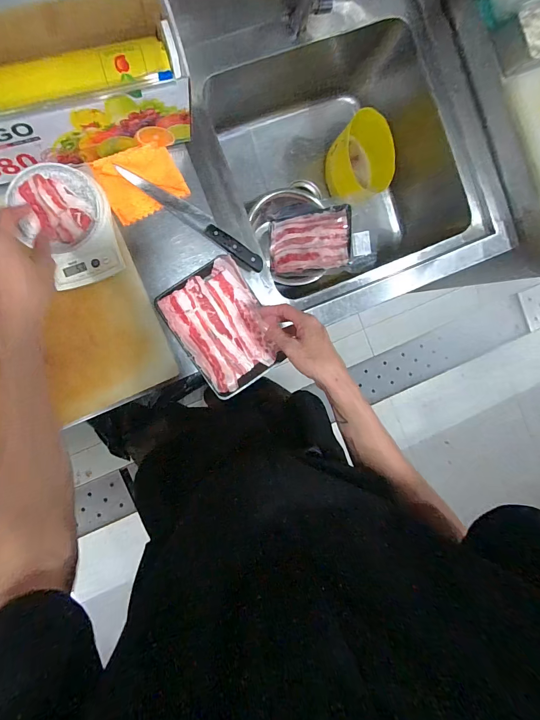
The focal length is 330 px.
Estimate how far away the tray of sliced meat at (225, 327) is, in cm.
60.6
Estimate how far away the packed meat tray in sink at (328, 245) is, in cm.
87.7
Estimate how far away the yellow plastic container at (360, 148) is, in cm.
88.3
